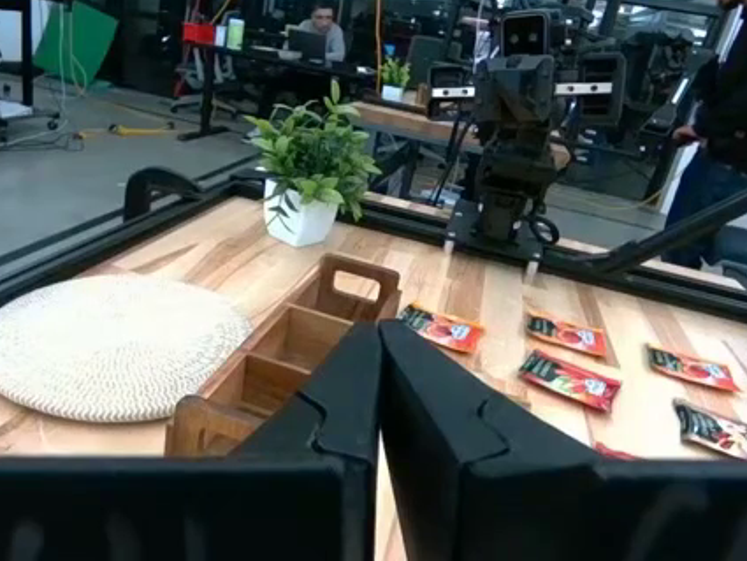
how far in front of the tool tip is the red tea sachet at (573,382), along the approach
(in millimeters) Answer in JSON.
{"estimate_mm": 321}
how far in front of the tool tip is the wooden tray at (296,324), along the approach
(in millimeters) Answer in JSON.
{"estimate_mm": 288}
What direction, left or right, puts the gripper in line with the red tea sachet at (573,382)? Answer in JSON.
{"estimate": "right"}
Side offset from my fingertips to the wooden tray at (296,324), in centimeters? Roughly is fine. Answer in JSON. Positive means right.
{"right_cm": -4}
